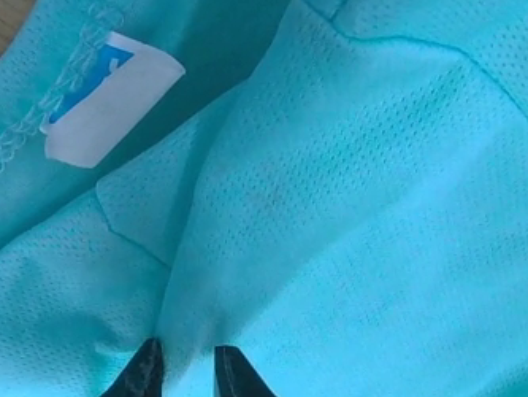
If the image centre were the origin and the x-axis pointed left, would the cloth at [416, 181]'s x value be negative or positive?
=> Negative
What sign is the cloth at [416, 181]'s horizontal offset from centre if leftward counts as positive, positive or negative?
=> Negative
